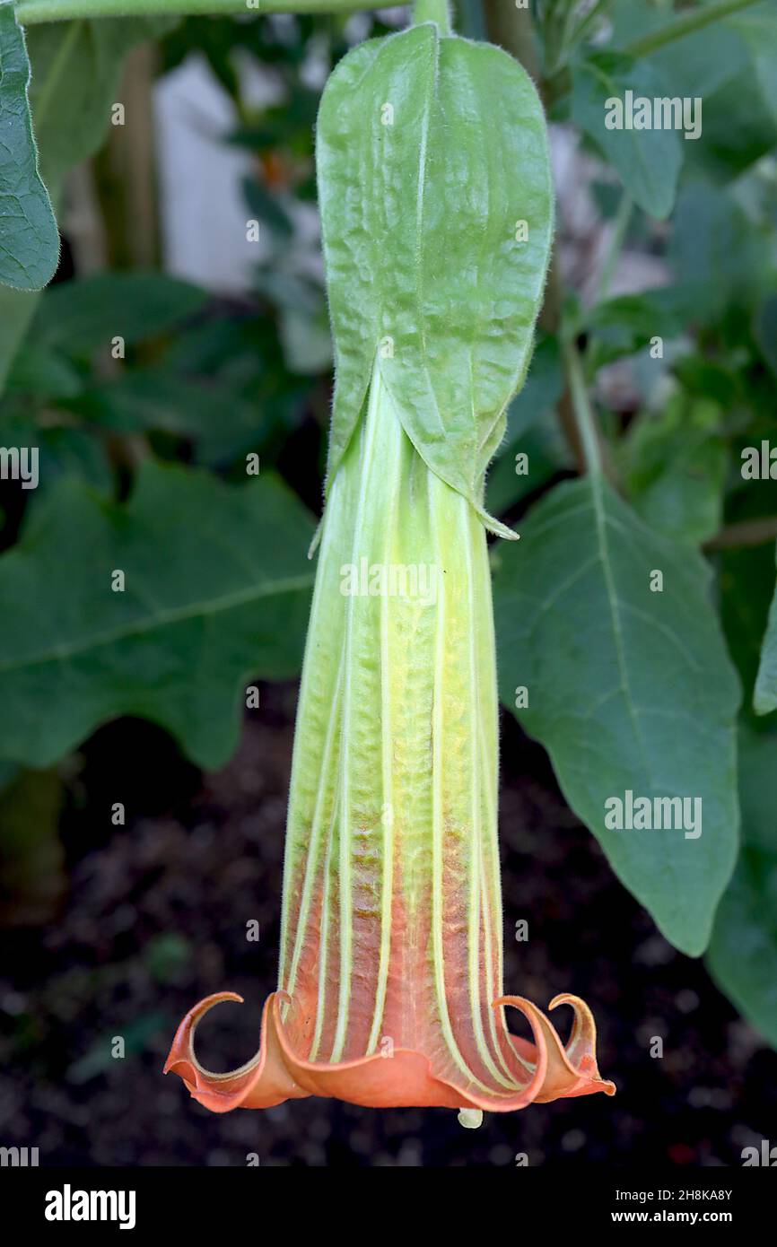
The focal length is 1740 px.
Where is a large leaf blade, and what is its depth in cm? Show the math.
Pixel: (625, 691)
Edges: (562, 485), (703, 946)
Apparent span = √((703 - 562)² + (946 - 485)²) = 482 px
True span ≈ 10.3 cm
Distance = focal length · true span / apparent span = 1740 · 10.3 / 482 = 37.2 cm
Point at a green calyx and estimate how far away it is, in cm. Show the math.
Pixel: (433, 242)
Edges: (422, 10), (489, 527)
Apparent span = √((489 - 422)² + (527 - 10)²) = 521 px
True span ≈ 8.9 cm
Distance = focal length · true span / apparent span = 1740 · 8.9 / 521 = 29.7 cm
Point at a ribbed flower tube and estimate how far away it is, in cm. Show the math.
Pixel: (397, 822)
Edges: (378, 361), (397, 1103)
Apparent span = √((397 - 378)² + (1103 - 361)²) = 742 px
True span ≈ 12.5 cm
Distance = focal length · true span / apparent span = 1740 · 12.5 / 742 = 29.3 cm
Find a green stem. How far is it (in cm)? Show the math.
Pixel: (582, 409)
Edges: (568, 339), (598, 475)
Apparent span = √((598 - 568)² + (475 - 339)²) = 139 px
True span ≈ 3.3 cm
Distance = focal length · true span / apparent span = 1740 · 3.3 / 139 = 41.3 cm
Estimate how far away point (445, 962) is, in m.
0.296
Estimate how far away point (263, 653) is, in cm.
46.1
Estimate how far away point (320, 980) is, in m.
0.298
